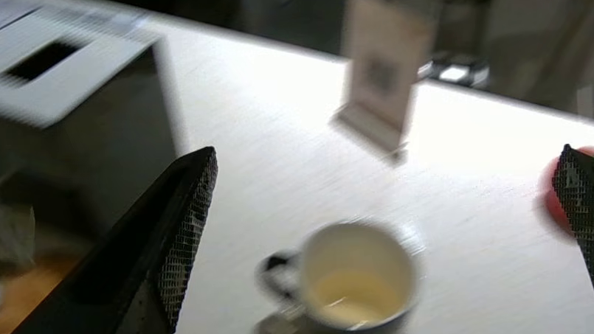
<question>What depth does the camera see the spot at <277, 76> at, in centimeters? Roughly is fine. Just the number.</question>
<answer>67</answer>
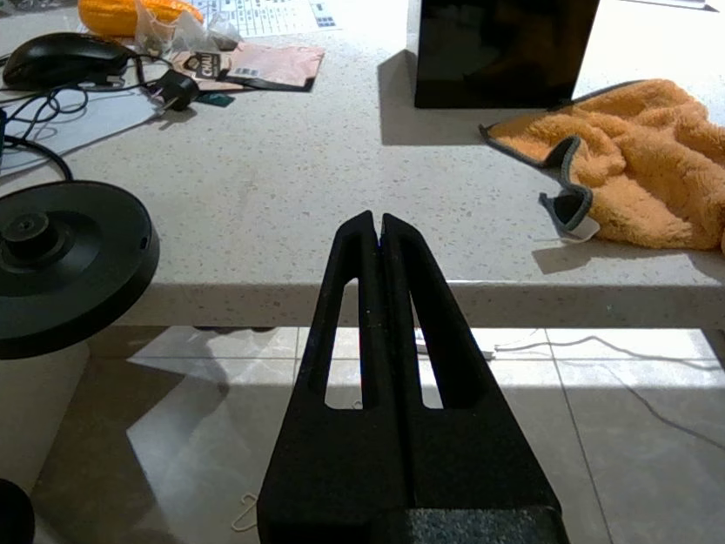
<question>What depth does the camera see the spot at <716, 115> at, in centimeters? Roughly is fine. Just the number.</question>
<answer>48</answer>
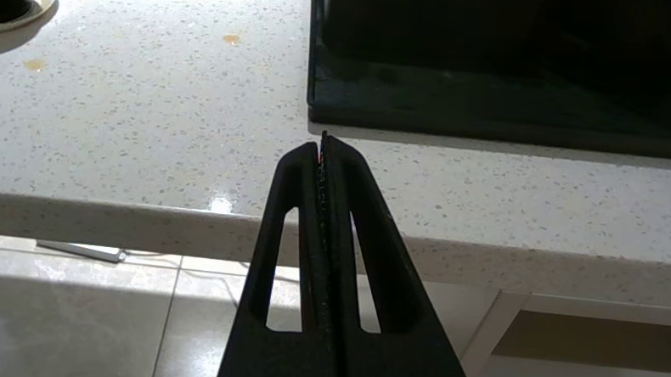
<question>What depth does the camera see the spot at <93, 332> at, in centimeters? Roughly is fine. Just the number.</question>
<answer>114</answer>
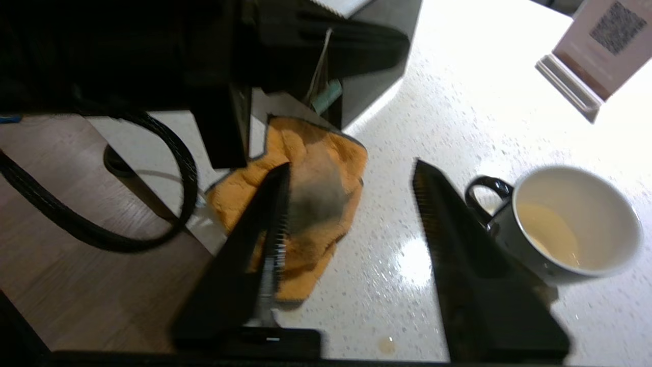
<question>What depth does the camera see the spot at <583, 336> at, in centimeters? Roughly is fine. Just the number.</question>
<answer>29</answer>
